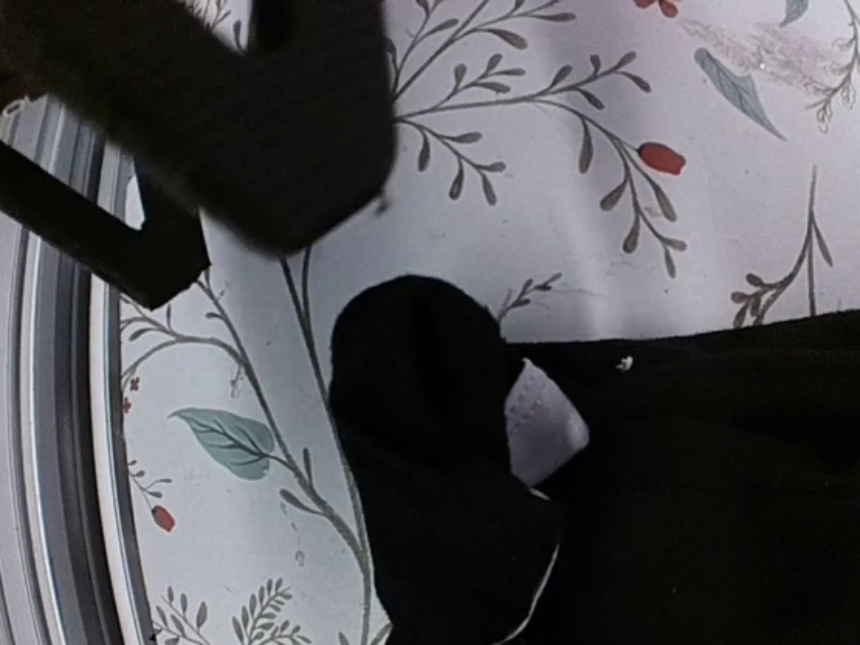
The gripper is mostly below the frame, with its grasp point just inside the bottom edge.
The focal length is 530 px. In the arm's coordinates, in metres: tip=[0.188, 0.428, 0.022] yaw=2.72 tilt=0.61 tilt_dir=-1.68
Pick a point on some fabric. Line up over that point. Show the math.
Fabric: at (746, 518)
Where the gripper would land: (457, 637)
Gap right in the image ≈ 0.053 m
Gap up in the image ≈ 0.024 m
Image right, in the arm's axes = (cos(yaw), sin(yaw)) = (cos(2.72), sin(2.72)) = (-0.912, 0.409)
Image up, in the arm's axes = (-sin(yaw), cos(yaw)) = (-0.409, -0.912)
Move = gap right × image right + gap up × image up = 0.053 × (-0.912, 0.409) + 0.024 × (-0.409, -0.912) = (-0.058, 0.000) m
Target = tip + move = (0.188, 0.428) + (-0.058, 0.000) = (0.130, 0.428) m
Length of the move = √((-0.058)² + 0.000²) = 0.058 m
Lined up already (within 0.02 m)? 0.058 ≥ 0.02, so no
